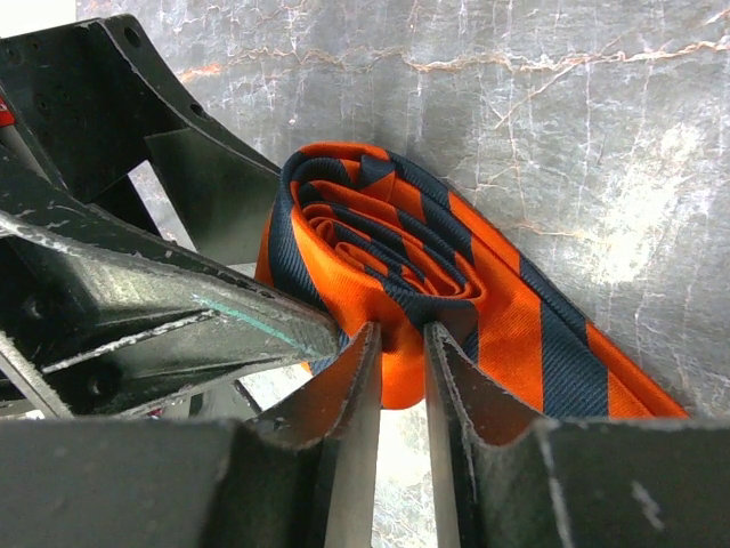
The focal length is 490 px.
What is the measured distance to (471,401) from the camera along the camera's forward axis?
0.085 meters

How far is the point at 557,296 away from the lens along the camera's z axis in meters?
0.140

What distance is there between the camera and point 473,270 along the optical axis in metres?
0.153

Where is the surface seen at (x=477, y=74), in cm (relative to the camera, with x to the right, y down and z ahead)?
(3.6, -6.4, 15.6)

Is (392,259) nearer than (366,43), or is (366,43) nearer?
(392,259)

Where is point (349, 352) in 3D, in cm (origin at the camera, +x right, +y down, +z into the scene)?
(-0.3, 1.8, 11.7)

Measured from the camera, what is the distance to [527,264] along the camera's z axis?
0.481ft

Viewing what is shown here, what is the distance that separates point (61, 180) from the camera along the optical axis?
0.535 ft

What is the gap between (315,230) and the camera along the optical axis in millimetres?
148

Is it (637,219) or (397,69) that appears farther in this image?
(397,69)

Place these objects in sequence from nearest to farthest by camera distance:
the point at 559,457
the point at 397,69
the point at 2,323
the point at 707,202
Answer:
the point at 559,457 < the point at 707,202 < the point at 2,323 < the point at 397,69

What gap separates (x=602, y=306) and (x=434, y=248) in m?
0.054

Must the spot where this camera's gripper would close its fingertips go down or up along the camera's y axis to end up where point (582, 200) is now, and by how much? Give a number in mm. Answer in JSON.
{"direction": "up", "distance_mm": 38}

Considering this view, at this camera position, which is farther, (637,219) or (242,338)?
(242,338)

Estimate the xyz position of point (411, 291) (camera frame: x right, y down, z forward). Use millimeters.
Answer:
(13, 5, 137)

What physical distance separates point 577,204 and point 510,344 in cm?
4.5

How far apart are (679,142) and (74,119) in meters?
0.183

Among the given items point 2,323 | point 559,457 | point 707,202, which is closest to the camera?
point 559,457

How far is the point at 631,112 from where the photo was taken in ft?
0.399

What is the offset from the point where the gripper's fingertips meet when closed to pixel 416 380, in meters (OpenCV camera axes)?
(0.004, 0.015, 0.001)

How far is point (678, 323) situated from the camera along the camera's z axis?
118 millimetres

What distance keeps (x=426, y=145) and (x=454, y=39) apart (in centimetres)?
3.6

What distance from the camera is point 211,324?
5.68 inches

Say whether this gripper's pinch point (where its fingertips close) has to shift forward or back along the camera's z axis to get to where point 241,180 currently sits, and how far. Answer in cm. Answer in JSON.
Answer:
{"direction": "forward", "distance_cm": 4.4}

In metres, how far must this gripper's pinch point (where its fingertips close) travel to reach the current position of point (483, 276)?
0.030

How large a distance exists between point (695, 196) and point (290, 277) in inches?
4.39

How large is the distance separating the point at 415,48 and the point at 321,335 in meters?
0.106
